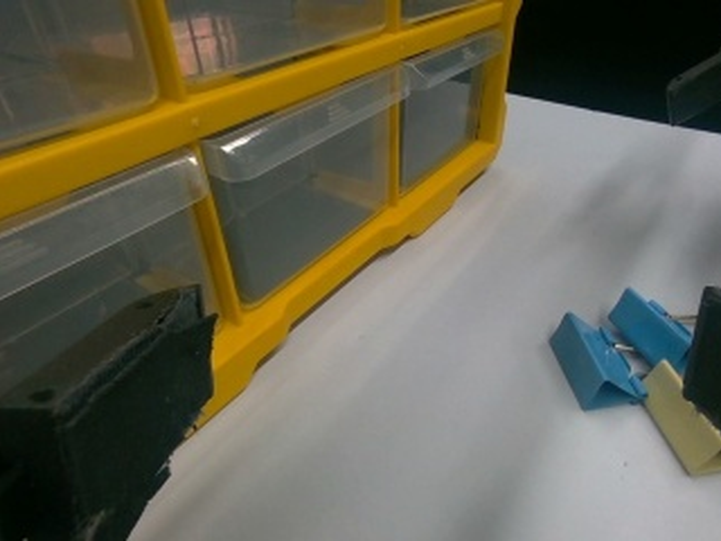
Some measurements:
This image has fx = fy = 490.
**Question:** To slide the blue clip at [598, 368] to the nearest side edge of the photo, which way should it move, right or left?
**Answer:** right

**Question:** If the robot must leave behind whichever item appears nearer the bottom of the photo, which of the yellow clip at [706, 454] or the blue clip at [598, 368] does it take?
**Answer:** the blue clip

